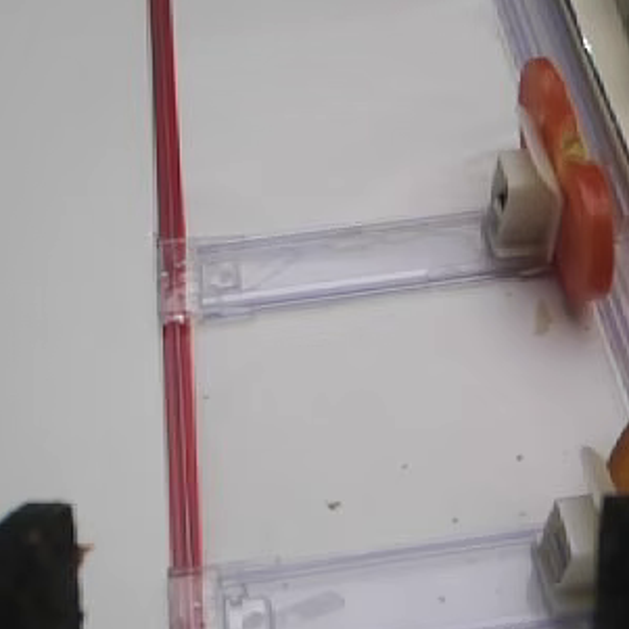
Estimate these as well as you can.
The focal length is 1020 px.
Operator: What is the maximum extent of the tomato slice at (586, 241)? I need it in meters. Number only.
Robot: 0.050
